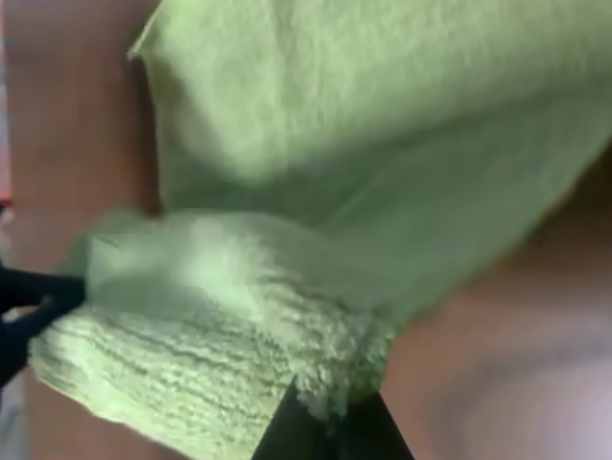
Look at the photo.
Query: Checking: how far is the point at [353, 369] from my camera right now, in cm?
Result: 8.7
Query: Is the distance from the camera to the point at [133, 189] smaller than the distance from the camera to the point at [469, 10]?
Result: Nope.
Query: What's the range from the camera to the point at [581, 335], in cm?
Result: 15.2
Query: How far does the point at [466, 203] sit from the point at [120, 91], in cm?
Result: 34.2
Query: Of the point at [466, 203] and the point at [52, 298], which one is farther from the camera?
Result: point at [52, 298]
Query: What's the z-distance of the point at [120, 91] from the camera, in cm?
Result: 42.9
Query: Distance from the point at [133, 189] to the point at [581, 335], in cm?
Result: 34.7
